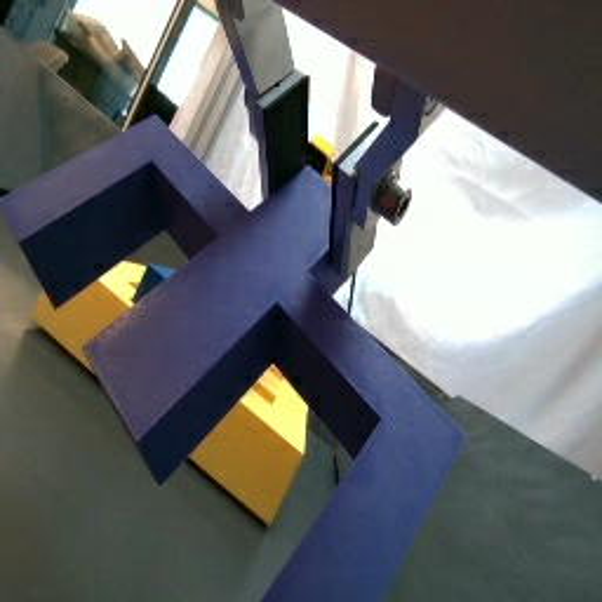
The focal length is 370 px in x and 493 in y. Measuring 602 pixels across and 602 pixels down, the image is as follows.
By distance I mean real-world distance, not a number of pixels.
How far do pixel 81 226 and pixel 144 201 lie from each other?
37 millimetres

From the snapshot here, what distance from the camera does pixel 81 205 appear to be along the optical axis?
191 mm

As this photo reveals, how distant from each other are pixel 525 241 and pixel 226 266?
2.056 feet

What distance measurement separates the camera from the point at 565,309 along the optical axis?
61.2cm

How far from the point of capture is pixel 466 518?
306 millimetres

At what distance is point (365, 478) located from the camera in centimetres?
13.7

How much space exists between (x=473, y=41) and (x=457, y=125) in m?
0.65

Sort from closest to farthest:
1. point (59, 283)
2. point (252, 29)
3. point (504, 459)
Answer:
point (252, 29)
point (59, 283)
point (504, 459)

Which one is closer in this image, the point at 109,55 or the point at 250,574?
the point at 250,574

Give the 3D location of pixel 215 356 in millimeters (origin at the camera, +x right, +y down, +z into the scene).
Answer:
(-34, 18, 156)

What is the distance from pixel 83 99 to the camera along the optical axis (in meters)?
0.61

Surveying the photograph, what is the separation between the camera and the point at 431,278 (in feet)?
2.09

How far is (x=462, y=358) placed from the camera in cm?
62.1

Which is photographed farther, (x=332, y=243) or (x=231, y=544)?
(x=231, y=544)

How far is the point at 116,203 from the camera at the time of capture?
20.5 centimetres

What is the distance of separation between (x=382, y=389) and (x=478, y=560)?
0.18 m

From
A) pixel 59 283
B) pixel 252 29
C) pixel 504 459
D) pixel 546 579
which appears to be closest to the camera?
pixel 252 29

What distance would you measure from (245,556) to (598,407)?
633 millimetres

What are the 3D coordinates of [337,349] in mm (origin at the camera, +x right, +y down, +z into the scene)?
(19, 16, 163)

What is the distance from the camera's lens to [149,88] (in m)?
2.38

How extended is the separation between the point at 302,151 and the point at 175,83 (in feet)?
9.25

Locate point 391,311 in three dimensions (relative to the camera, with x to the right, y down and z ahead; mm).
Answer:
(168, 14, 637)
